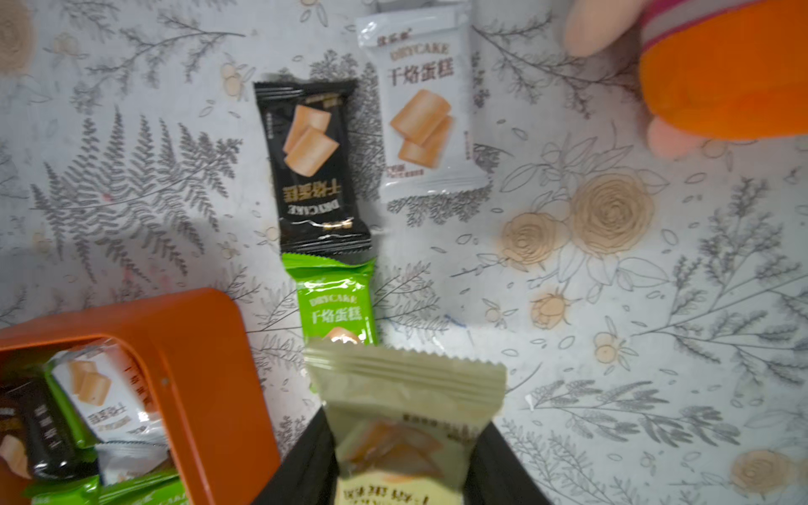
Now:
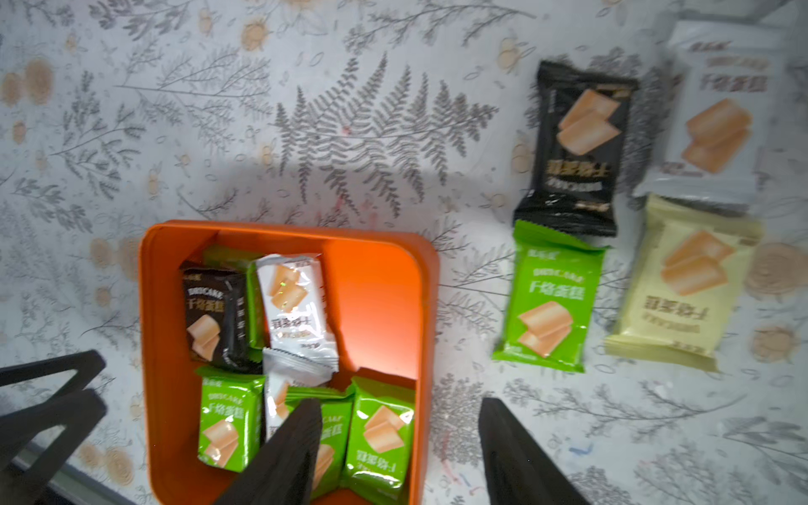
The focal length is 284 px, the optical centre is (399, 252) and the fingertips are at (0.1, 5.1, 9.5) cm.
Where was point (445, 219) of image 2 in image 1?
[230, 265]
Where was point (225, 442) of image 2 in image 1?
out of view
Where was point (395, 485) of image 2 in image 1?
out of view
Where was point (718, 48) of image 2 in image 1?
[401, 38]
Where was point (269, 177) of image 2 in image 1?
[51, 265]
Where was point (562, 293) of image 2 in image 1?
[342, 317]
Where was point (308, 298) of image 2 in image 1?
[114, 385]
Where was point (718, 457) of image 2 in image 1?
[535, 427]
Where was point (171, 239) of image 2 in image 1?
out of view
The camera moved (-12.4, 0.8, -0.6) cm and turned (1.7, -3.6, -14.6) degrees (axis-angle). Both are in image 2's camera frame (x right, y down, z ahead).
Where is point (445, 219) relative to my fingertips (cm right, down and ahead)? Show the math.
Same point in image 1: (230, 265)
Lens distortion: small
With the camera's turn undone = (230, 265) rotated by (-1.7, 3.6, 14.6) degrees = (254, 233)
Parallax in x = 254 − 445 = -191 px
Pixels from centre = 254 − 399 = -145 px
Depth = (focal length × move right − pixels from centre × move ahead) ÷ parallax = (284 × (-12.4) − (-145) × (-0.6)) ÷ (-191) = (-3521.6 − 87) ÷ (-191) = -3608.6 ÷ (-191) = 18.9 cm
Right of the camera = (x − centre x) × depth ÷ focal length = (445 − 399) × 18.9 ÷ 284 = 3.1 cm
Down from the camera = (y − centre y) × depth ÷ focal length = (219 − 252) × 18.9 ÷ 284 = -2.2 cm
From the fingertips = (right, down, depth) − fingertips = (3.1, -2.2, 18.9) − (0.1, 5.1, 9.5) = (3.0, -7.3, 9.4) cm
Is that point where the fingertips would close? no
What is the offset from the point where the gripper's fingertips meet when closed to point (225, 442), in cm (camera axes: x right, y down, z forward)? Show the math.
Same point in image 1: out of view, so can't triangulate
Depth by eye ≈ 21.0 cm
Right of the camera ≈ -12.9 cm
Down from the camera ≈ 13.2 cm
From the fingertips = (right, down, depth) − fingertips = (-12.9, 13.2, 21.0) − (0.1, 5.1, 9.5) = (-13.0, 8.1, 11.5) cm
Is that point where the fingertips would close? no
